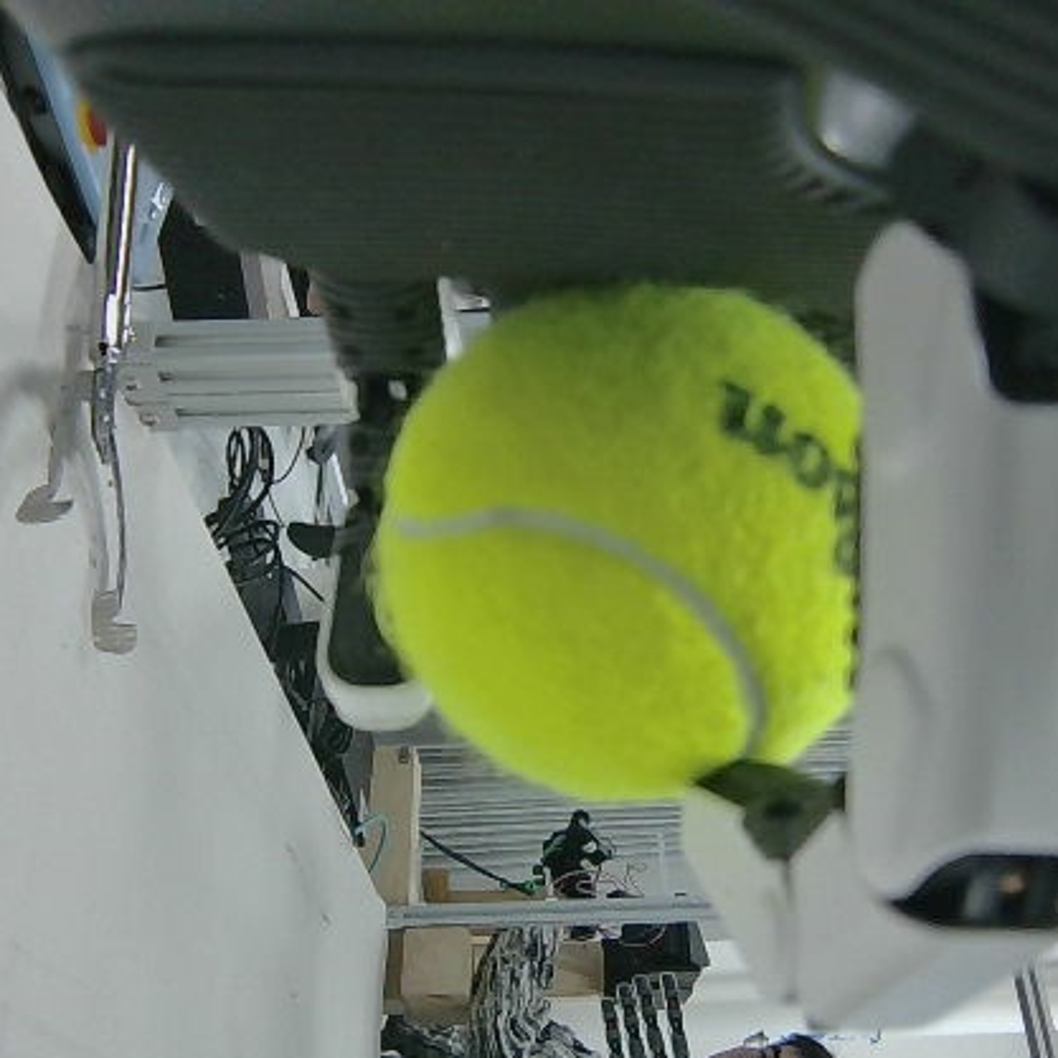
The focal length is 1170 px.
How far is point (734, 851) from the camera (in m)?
0.113
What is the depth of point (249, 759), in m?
0.937
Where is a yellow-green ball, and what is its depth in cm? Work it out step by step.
Pixel: (620, 531)
Opposite edges: (611, 798), (621, 288)
Apparent size = sqrt((621 - 611)^2 + (798 - 288)^2) = 510 px
True size ≈ 5.2 cm
Distance = focal length * true size / apparent size = 1170 * 5.2 / 510 = 11.9 cm
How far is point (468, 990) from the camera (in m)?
1.653
